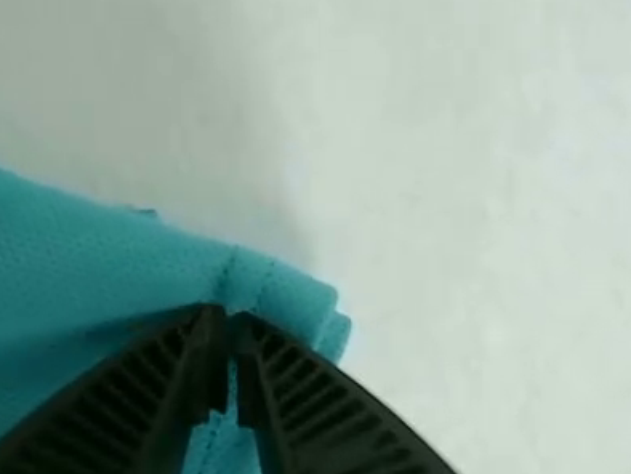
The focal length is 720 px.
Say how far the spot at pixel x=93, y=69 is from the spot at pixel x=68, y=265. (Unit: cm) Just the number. 3.7
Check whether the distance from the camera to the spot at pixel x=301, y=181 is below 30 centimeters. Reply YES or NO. YES.
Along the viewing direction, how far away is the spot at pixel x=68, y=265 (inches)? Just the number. 5.1
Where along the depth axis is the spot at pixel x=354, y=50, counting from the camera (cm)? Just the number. 13.5
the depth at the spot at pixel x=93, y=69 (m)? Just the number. 0.133
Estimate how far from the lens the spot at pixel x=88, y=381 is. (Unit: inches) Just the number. 4.2
